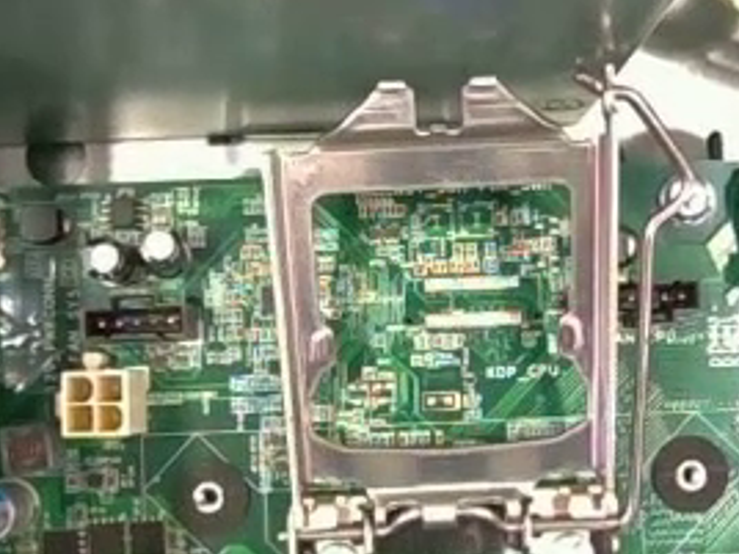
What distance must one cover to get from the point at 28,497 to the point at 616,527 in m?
0.091

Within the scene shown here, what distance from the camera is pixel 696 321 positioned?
172 millimetres

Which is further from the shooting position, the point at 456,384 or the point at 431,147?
the point at 456,384

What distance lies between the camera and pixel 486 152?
0.148 meters

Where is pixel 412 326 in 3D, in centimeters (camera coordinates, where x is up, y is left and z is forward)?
(-0.8, -0.7, 17.3)

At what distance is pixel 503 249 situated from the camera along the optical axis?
0.570ft

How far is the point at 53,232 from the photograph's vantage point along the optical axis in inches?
6.81

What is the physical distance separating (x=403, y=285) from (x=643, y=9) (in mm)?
63

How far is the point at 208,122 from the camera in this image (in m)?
0.170

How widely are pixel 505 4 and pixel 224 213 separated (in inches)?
2.68

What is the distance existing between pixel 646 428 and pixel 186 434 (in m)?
0.073

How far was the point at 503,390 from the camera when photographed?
171 millimetres

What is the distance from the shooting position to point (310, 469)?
0.544 feet

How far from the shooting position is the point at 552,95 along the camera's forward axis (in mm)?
159

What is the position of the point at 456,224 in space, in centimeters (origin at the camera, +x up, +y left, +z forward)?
(0.8, -1.4, 17.4)

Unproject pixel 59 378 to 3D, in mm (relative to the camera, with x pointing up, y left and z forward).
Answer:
(-16, 49, 172)

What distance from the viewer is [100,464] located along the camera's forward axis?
17.1 cm

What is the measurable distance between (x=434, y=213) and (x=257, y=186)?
2.8 centimetres

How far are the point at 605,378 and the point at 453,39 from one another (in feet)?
0.183

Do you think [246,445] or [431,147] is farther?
[246,445]
